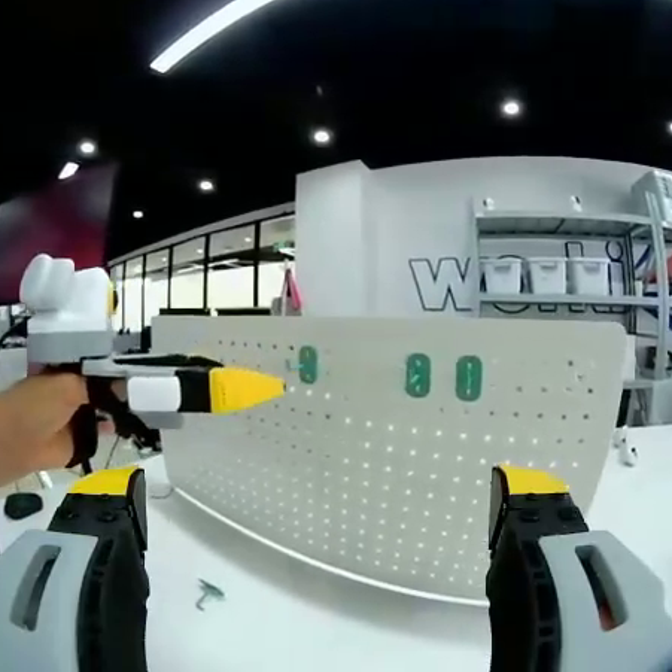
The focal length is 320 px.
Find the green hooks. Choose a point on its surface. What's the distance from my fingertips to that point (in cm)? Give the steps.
Where the fingertips would meet: at (344, 454), depth ≈ 12.8 cm
Green hooks: at (417, 374), depth ≈ 30.1 cm
Forward = object depth − fingertip depth = 30.1 − 12.8 = 17.3 cm
Right of the fingertips ≈ 8.8 cm
Down from the fingertips ≈ -0.7 cm
Straight-line distance = √(forward² + right² + down²) = √(17.3² + 8.8² + (-0.7)²) = 19.4 cm
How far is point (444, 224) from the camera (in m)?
2.496
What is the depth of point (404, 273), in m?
2.703
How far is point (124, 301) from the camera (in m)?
6.130
